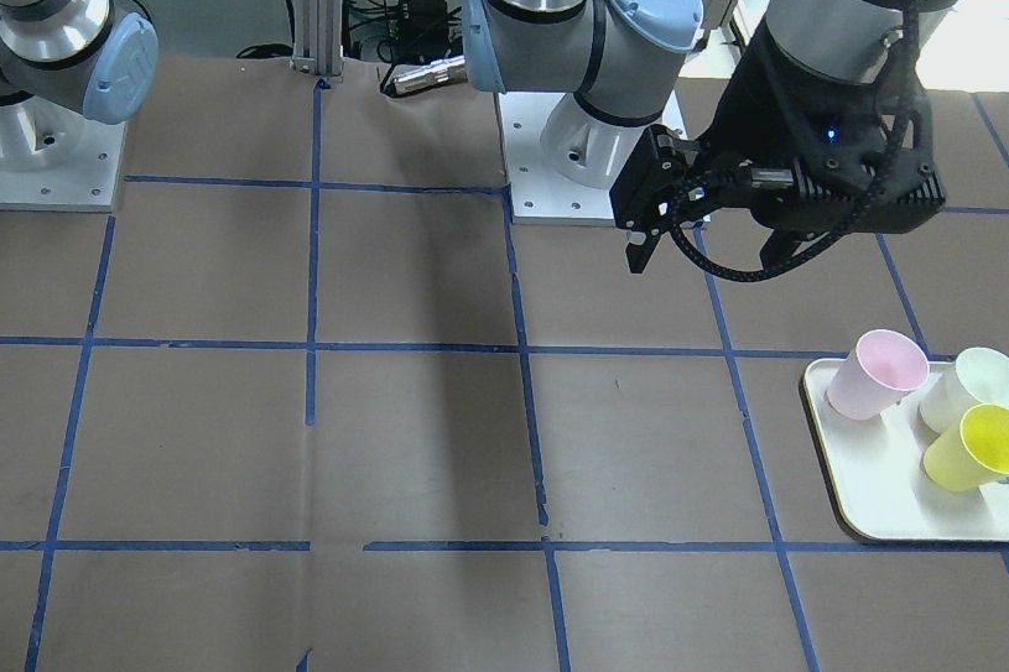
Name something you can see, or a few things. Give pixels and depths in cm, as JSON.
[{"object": "pale green plastic cup", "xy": [986, 376], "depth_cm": 92.3}, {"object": "yellow plastic cup", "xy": [991, 441], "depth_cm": 89.1}, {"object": "cream plastic tray", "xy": [879, 485], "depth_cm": 91.0}, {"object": "pink plastic cup", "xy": [883, 365], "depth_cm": 94.0}]
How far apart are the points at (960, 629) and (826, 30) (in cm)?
69.2
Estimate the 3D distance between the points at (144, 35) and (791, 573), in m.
0.861
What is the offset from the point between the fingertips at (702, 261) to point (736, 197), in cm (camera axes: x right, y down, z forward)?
-1.0, -2.3, -7.8
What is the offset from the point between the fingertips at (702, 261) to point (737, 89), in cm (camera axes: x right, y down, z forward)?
-2.8, -6.8, -12.1
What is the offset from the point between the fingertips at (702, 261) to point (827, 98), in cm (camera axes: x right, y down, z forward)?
0.2, -5.0, -15.6
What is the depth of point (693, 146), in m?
0.480
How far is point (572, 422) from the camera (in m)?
0.940
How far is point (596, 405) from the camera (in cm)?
94.8
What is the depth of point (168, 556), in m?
0.840
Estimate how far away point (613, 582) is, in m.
0.847
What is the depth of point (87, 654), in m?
0.794
